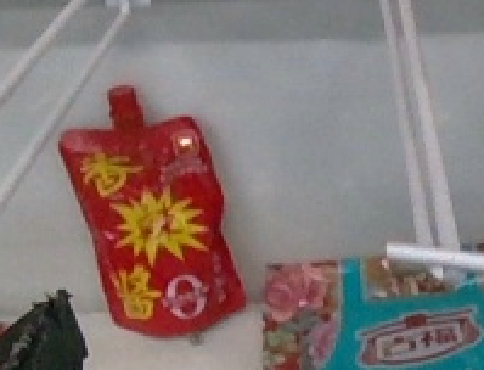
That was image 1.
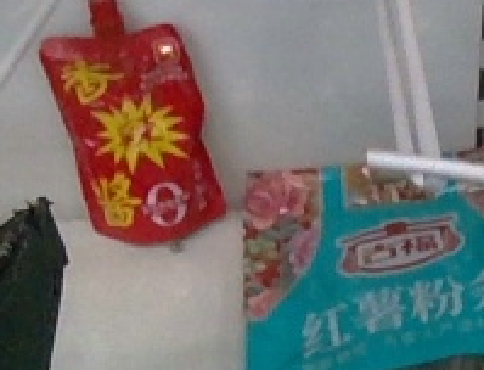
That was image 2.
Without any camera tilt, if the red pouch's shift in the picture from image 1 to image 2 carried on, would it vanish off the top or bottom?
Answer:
Top.
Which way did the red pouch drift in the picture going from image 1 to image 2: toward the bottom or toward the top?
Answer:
Toward the top.
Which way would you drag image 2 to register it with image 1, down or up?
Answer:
Down.
